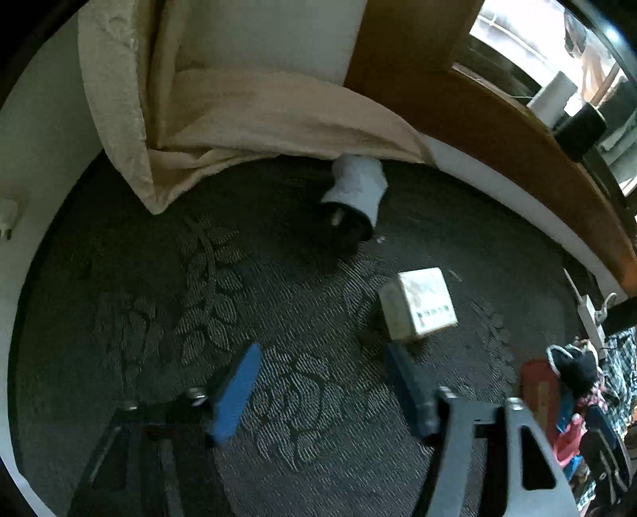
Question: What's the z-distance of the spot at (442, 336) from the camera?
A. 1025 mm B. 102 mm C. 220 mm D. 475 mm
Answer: C

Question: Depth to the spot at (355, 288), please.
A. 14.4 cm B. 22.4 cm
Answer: B

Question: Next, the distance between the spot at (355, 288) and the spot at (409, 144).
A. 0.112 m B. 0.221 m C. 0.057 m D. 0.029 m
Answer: B

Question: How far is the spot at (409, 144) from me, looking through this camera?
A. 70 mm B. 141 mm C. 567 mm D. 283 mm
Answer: D

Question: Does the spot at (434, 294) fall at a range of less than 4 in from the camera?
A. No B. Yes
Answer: A

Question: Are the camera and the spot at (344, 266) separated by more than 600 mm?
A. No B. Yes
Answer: A

